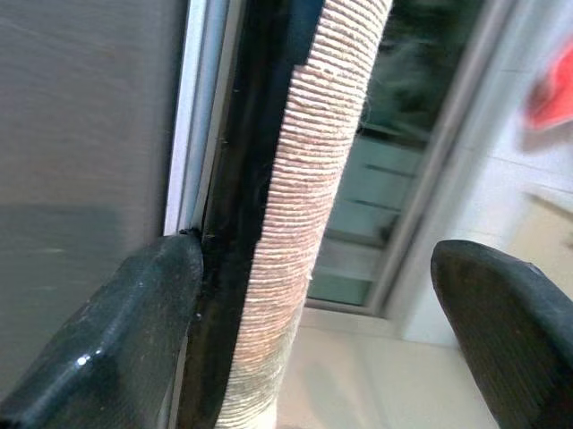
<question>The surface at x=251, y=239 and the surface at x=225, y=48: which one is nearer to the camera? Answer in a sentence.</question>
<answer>Of the surface at x=251, y=239 and the surface at x=225, y=48, nearest the camera position is the surface at x=225, y=48.</answer>
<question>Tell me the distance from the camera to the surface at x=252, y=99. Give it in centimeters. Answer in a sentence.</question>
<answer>The surface at x=252, y=99 is at a depth of 9 cm.</answer>
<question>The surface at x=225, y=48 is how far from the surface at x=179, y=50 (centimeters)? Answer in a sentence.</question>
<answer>The 3D distance between the surface at x=179, y=50 and the surface at x=225, y=48 comes to 1 cm.</answer>
